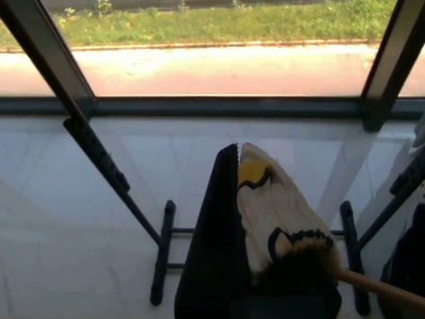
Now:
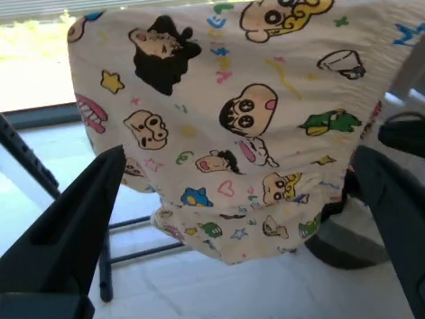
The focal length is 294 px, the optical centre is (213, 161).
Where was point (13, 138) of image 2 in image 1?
[99, 140]
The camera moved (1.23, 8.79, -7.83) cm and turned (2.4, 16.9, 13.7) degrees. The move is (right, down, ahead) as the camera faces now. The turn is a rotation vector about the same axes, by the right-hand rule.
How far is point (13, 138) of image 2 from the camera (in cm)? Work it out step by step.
Same point in image 1: (99, 140)
Lens distortion: small
With the camera's turn undone = (99, 140) rotated by (-2.4, -16.9, -13.7) degrees = (-17, 194)
Shift in y = 194 - 138 = 56 px
Pixels from centre = 194 - 161 = 33 px
Depth = (focal length × move down - pixels from centre × move ahead) / shift = (294 × 8.79 - 33 × (-7.83)) / 56 = (2584.26 - (-258.39)) / 56 = 2842.65 / 56 = 50.8 cm
